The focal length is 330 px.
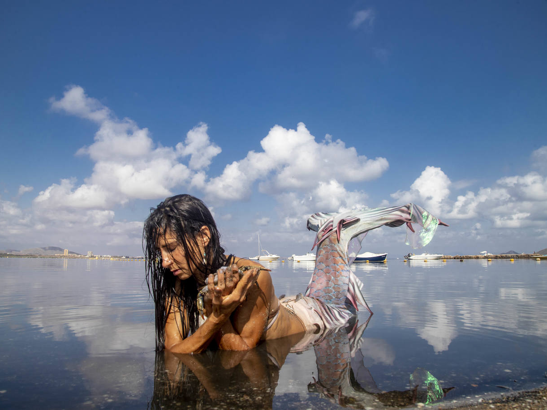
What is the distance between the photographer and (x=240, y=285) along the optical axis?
263cm

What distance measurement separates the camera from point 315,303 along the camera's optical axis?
4.54 meters

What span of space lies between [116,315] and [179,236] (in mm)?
3520

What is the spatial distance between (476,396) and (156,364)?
7.98 ft

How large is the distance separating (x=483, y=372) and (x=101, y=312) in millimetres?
5717

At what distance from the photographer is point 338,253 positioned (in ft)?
16.6

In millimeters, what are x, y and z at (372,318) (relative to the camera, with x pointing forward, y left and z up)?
(5291, -1596, -1831)

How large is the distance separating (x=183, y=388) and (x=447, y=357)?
2364mm

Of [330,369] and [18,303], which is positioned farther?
[18,303]

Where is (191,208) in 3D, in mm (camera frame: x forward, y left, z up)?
(3076, 775, -38)

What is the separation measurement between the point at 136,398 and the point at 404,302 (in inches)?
242

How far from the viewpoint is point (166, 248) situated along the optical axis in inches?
117

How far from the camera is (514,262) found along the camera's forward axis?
147ft

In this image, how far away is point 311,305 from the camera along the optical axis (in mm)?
4459

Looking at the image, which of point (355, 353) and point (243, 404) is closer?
point (243, 404)

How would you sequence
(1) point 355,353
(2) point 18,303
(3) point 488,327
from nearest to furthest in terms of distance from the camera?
(1) point 355,353 < (3) point 488,327 < (2) point 18,303

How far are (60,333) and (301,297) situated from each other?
3.10 m

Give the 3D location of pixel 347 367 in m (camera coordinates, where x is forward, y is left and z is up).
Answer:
(2.79, -0.63, -1.38)

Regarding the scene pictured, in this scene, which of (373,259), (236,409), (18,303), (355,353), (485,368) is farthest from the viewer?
(373,259)

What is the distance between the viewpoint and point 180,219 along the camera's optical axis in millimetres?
2989

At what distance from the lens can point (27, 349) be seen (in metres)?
3.30

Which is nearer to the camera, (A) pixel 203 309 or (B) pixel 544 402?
(B) pixel 544 402

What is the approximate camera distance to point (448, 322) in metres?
4.81
